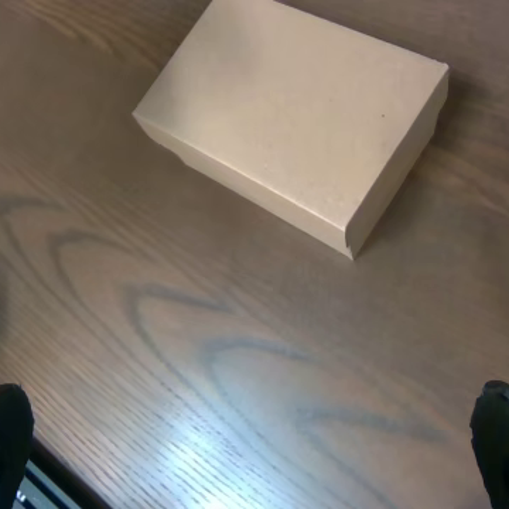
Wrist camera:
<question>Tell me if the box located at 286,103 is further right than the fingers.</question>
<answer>yes</answer>
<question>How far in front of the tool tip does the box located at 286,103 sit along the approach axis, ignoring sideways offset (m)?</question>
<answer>Approximately 0.272 m.</answer>
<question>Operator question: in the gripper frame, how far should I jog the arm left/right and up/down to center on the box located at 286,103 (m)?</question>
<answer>0.027 m to the right and 0.031 m up.</answer>
